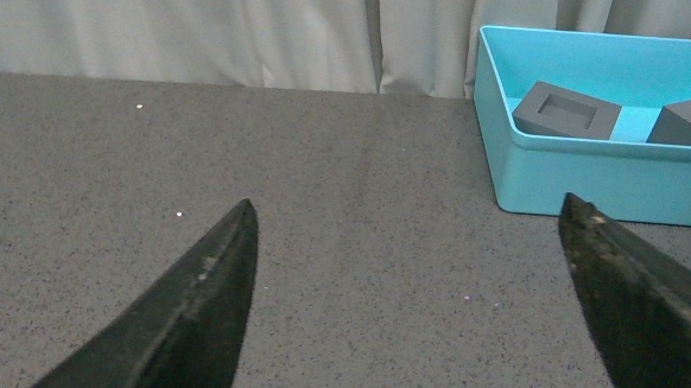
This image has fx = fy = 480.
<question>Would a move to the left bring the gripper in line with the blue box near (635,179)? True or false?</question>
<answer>False.</answer>
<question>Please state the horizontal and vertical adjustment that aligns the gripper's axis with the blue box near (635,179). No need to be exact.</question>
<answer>Move 0.25 m to the right and 0.19 m down.</answer>
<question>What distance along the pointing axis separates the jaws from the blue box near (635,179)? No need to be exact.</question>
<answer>0.27 m along the approach axis.</answer>
